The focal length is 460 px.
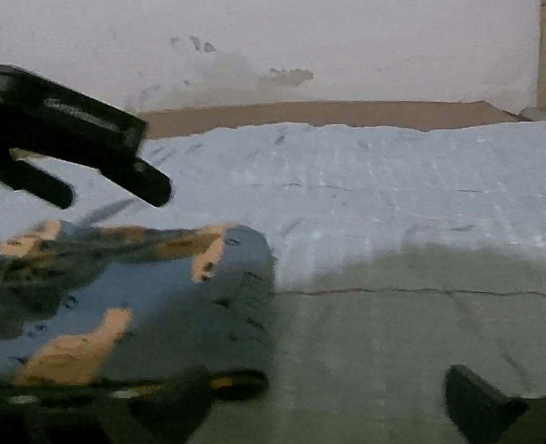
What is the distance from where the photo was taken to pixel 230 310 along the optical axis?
0.217m

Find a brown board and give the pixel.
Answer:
(321,111)

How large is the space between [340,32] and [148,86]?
686 millimetres

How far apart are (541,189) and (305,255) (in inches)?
10.19

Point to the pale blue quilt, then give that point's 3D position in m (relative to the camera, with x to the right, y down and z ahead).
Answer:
[446,179], at (0.170, -0.044, 0.438)

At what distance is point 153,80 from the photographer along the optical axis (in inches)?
61.43

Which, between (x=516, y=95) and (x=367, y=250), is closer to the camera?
(x=367, y=250)

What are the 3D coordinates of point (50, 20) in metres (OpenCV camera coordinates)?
(-0.872, -0.782, 1.537)

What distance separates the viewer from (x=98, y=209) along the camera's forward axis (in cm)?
45.9

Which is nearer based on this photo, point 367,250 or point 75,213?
point 367,250

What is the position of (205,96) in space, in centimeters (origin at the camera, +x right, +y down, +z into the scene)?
(-23.6, -42.9, 154.7)

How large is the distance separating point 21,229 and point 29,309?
224 millimetres

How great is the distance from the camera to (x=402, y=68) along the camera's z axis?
138.4 centimetres

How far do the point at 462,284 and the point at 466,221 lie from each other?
0.373ft

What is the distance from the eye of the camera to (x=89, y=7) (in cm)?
149.5

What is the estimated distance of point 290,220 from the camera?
37.1 cm

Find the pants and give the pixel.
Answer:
(122,304)

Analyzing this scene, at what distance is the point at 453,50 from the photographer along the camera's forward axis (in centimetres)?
132.7

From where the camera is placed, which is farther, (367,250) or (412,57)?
(412,57)

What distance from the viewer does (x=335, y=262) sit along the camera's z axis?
11.46 inches
